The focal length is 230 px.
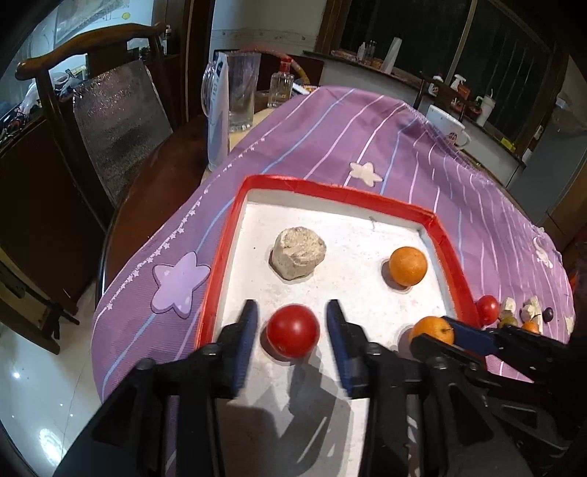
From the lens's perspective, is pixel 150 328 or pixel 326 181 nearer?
pixel 150 328

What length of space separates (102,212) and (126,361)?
0.395 meters

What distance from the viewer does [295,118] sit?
30.4cm

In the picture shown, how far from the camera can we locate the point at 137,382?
52 millimetres

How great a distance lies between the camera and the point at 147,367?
60 mm

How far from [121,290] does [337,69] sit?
1613 millimetres

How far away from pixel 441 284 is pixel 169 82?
2.521ft

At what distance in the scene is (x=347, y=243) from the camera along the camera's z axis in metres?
0.196

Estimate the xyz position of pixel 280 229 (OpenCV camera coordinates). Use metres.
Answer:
(-0.010, -0.015, 0.192)

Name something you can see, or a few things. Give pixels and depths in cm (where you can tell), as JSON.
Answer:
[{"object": "glass mug", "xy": [240, 93]}, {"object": "bottle", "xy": [280, 87], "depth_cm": 43.1}, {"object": "red tomato", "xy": [292, 331], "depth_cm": 11.1}, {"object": "white cup", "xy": [447, 126], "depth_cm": 36.6}, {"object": "wooden chair", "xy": [91, 95]}, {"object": "orange", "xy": [407, 265], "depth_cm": 16.1}]

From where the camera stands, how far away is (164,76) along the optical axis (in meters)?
0.422

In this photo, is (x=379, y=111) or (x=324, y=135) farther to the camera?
(x=379, y=111)

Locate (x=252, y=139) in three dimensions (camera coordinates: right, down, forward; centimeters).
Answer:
(-5.4, -14.5, 27.6)

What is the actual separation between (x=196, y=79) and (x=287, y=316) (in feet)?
5.472

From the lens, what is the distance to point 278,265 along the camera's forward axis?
0.161 metres

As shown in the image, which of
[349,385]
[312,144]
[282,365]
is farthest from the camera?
[312,144]

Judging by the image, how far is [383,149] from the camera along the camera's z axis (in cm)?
30.7

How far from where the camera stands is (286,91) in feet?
1.452
